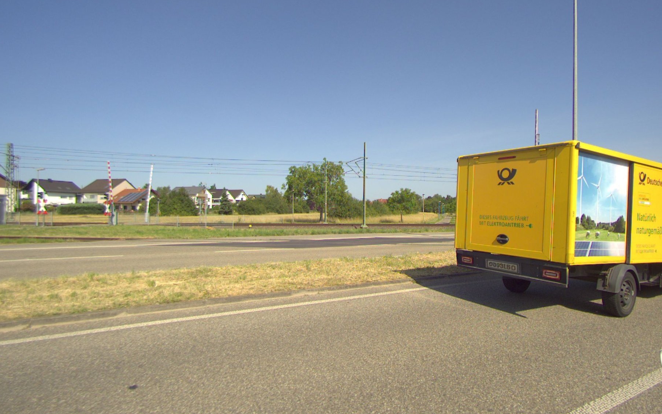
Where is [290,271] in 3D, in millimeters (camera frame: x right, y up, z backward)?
(-950, -1423, -8340)

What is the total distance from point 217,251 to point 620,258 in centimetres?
1084

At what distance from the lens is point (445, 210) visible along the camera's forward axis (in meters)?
4.72

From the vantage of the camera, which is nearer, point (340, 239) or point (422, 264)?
point (422, 264)

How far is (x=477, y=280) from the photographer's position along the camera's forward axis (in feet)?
13.8

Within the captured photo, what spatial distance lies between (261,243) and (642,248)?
40.9 feet

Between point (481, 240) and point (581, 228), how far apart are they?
158 centimetres

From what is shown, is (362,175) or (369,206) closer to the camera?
(362,175)

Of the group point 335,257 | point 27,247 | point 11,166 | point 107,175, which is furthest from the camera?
point 11,166

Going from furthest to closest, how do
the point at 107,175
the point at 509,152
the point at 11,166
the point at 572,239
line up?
1. the point at 11,166
2. the point at 107,175
3. the point at 572,239
4. the point at 509,152

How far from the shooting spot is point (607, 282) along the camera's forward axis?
5790mm

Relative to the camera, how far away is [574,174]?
458 cm

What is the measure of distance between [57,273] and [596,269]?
10.7 meters

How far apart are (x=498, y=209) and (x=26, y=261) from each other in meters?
11.4

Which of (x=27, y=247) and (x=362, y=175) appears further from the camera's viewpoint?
(x=362, y=175)

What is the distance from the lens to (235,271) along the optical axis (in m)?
8.12

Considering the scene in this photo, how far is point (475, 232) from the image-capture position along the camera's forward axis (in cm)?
432

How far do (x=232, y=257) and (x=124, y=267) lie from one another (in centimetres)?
299

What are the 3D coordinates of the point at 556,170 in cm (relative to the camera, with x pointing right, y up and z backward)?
(272, 42, -439)

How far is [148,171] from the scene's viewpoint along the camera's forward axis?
139 feet

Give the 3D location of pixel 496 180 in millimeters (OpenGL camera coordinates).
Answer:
(1871, 293, -4098)

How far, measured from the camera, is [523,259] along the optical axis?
4082 mm

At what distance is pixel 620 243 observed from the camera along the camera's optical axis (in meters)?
5.16
